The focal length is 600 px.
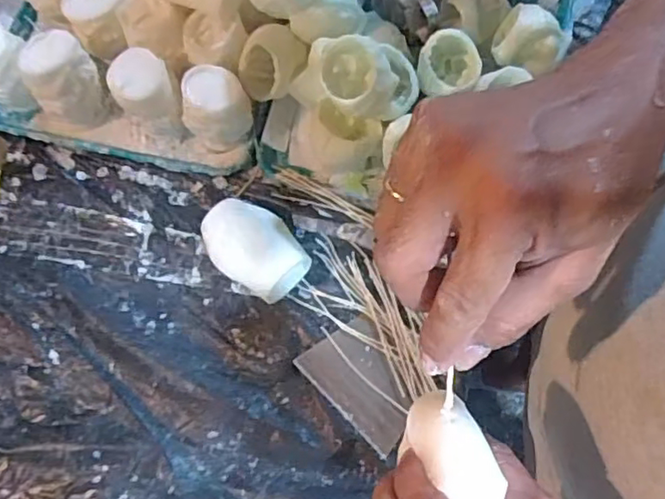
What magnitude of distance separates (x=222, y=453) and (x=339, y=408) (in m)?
0.131

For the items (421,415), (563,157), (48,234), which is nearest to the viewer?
(563,157)

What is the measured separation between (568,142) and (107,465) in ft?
1.978

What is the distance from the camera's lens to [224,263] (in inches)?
26.77

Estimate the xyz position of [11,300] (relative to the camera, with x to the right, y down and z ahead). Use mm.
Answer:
(-353, 58, 721)

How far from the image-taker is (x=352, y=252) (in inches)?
27.35

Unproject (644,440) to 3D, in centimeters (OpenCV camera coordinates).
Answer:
(14.0, 8.5, 25.1)

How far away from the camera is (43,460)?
0.660 meters

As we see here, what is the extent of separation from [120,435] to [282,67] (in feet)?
1.417

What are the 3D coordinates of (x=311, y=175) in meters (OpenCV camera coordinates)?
(-0.021, -0.088, 0.730)

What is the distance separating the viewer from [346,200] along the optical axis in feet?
2.297

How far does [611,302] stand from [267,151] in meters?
0.519

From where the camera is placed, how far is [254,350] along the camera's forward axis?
684 mm

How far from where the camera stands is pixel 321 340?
67.3 cm

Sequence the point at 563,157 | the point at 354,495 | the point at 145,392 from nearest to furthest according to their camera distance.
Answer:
the point at 563,157
the point at 354,495
the point at 145,392

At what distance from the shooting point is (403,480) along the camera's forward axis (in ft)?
0.835

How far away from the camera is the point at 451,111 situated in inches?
9.09

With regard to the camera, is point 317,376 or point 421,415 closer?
point 421,415

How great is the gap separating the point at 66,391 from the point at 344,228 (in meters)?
0.347

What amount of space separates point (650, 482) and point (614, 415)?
3.3 cm

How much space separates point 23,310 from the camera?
2.348 ft

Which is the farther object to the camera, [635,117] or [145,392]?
[145,392]

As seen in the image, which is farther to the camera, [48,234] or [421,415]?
[48,234]
